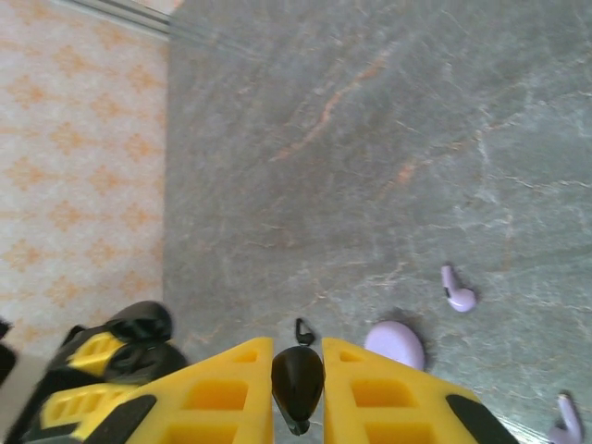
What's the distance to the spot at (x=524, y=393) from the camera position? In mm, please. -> The spot at (x=524, y=393) sits about 220 millimetres away.
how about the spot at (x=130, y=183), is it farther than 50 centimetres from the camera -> Yes
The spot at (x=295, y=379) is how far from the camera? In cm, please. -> 7.8 centimetres, roughly.
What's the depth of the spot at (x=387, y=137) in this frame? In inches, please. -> The depth is 11.8 inches.
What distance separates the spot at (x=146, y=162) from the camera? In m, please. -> It's 0.759 metres away.
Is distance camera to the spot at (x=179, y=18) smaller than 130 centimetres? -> Yes
